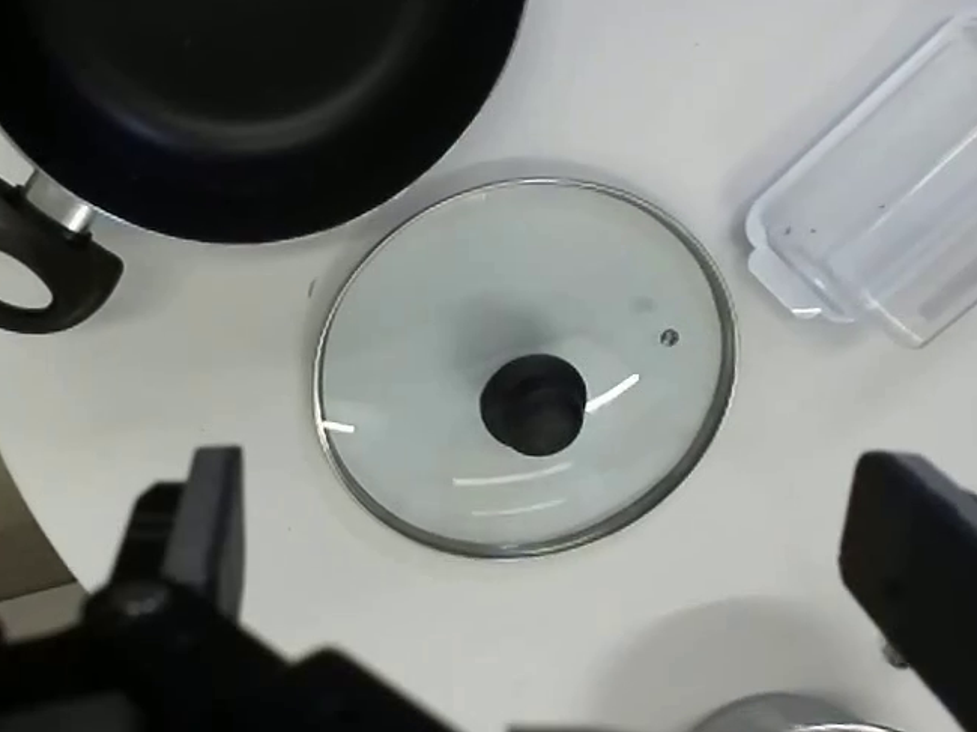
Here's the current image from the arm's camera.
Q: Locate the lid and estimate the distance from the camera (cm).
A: <421, 319>, 63.1 centimeters
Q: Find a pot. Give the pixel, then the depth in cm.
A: <226, 2>, 55.7 centimeters
